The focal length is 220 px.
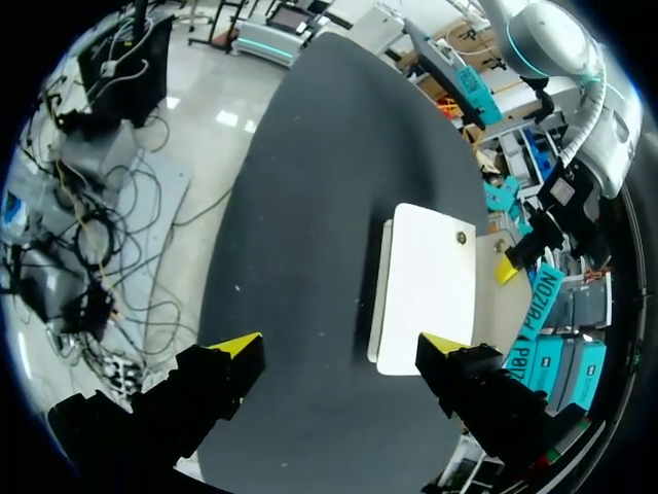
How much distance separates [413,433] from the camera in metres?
0.306

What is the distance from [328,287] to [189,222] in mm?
808

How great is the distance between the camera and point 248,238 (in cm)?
20.0

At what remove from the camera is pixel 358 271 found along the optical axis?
270 millimetres

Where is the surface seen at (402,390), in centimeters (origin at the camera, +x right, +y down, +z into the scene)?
(10.0, 21.8, 29.4)

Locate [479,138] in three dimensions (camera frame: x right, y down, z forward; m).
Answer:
(2.185, -1.845, 2.544)

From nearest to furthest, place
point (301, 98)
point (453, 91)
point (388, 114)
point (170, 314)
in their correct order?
1. point (301, 98)
2. point (388, 114)
3. point (170, 314)
4. point (453, 91)

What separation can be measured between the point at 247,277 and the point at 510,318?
1.013 feet

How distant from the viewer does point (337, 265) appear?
10.00 inches

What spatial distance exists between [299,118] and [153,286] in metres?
0.836

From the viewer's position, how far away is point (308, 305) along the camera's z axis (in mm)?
227

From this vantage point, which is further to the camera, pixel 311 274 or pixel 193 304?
pixel 193 304

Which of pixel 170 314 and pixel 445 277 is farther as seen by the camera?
pixel 170 314

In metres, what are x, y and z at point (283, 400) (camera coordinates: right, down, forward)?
(-0.062, 0.157, 0.193)

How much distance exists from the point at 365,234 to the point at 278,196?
123 mm

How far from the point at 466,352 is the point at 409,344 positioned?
0.557 feet

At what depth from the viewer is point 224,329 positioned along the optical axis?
17.5cm

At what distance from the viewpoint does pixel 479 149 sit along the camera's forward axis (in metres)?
2.739

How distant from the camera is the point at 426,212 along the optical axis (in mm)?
255

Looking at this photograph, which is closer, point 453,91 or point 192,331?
point 192,331

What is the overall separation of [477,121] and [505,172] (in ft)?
6.756

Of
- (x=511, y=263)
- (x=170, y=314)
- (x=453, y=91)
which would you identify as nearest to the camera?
(x=511, y=263)

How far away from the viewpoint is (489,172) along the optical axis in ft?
6.891
